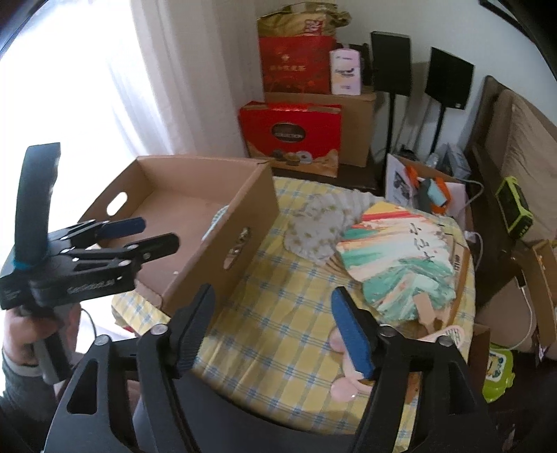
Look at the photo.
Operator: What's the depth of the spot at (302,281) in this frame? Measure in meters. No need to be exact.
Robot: 0.30 m
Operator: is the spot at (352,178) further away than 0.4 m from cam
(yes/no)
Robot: Yes
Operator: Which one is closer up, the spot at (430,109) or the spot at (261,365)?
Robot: The spot at (261,365)
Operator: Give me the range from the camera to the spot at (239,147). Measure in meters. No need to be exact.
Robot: 0.60 m
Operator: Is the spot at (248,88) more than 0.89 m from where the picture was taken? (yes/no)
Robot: No
